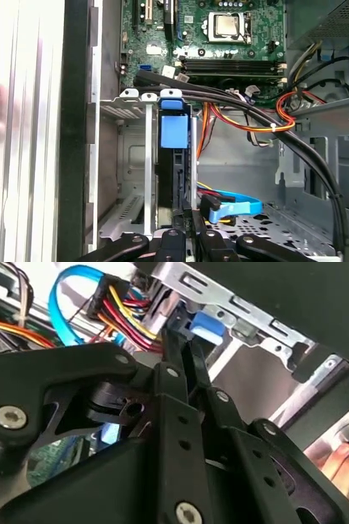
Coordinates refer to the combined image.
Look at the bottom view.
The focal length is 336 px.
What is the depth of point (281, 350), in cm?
16.8
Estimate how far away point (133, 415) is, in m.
0.12
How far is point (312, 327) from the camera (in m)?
0.14
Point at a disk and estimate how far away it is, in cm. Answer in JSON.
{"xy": [208, 325], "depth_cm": 16.0}
